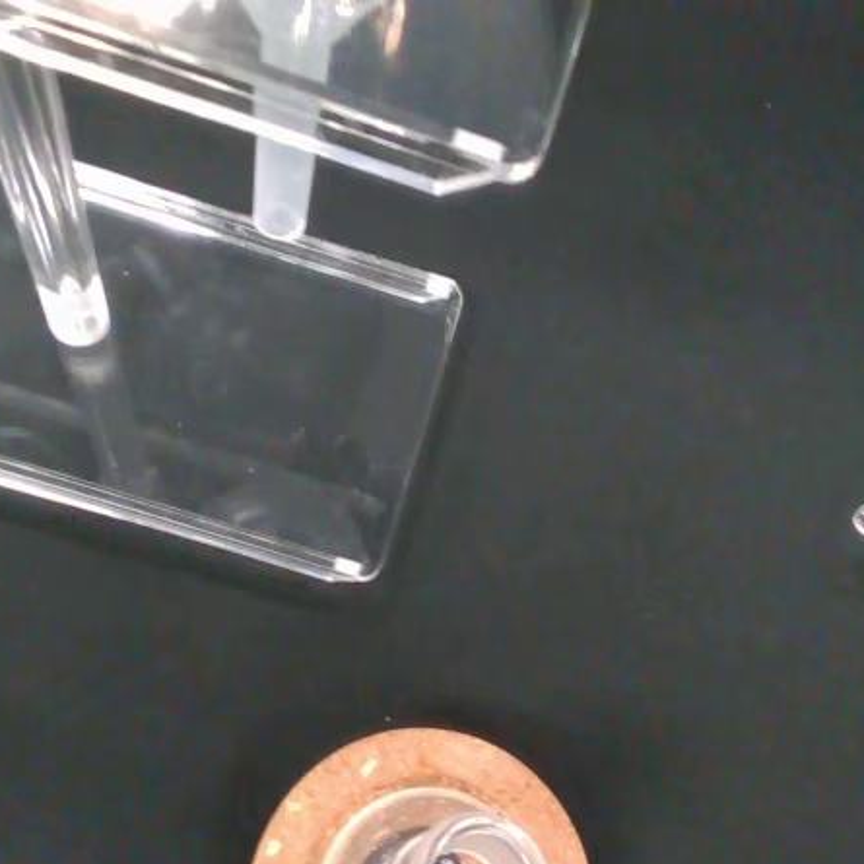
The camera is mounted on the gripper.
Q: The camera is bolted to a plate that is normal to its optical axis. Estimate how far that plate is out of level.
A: 24 deg
